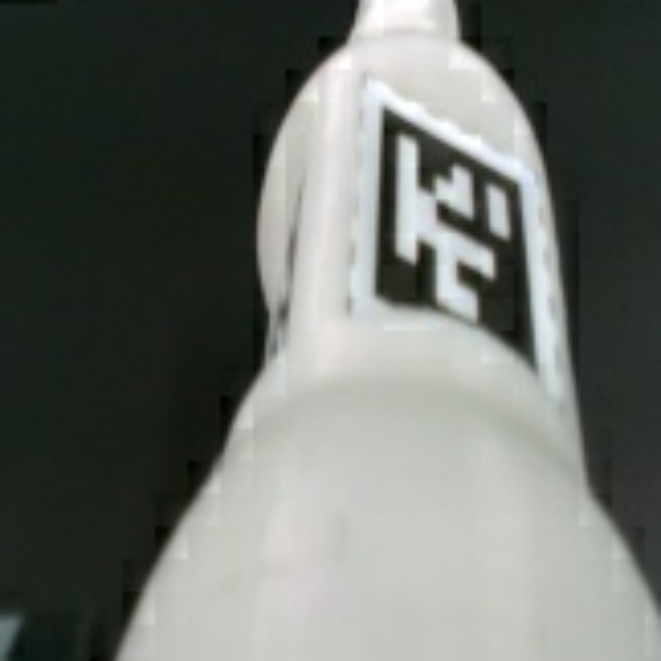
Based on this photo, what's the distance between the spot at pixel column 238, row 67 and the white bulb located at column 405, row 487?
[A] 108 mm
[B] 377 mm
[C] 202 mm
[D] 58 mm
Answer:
A
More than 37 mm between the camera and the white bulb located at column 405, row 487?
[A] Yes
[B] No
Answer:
A
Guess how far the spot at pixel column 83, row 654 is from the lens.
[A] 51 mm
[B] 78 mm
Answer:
B
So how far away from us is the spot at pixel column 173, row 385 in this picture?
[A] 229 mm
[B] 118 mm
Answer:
B
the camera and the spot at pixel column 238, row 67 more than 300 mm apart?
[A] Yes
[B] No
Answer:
B
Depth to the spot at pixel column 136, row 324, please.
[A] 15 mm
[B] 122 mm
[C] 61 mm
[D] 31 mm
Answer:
B
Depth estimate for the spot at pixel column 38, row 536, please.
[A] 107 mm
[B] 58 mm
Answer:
A
